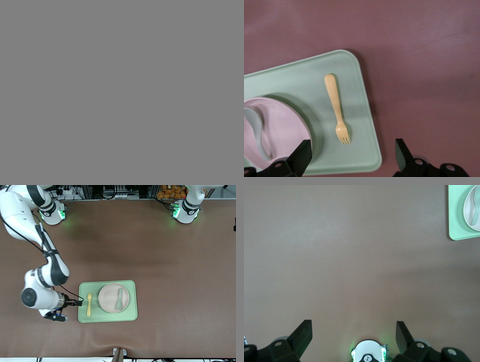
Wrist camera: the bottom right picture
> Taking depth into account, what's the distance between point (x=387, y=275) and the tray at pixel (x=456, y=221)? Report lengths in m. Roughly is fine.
0.37 meters
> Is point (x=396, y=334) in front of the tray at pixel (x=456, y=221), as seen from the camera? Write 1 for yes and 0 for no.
1
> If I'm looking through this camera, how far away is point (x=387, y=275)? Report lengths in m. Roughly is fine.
0.67 meters
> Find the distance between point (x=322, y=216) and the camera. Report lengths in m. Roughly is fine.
0.61 meters
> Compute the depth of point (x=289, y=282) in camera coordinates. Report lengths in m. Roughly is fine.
0.68 meters
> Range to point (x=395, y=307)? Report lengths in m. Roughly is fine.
0.71 meters
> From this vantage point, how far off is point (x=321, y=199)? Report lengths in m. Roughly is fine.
0.59 meters
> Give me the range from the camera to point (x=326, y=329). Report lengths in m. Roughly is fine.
0.74 meters
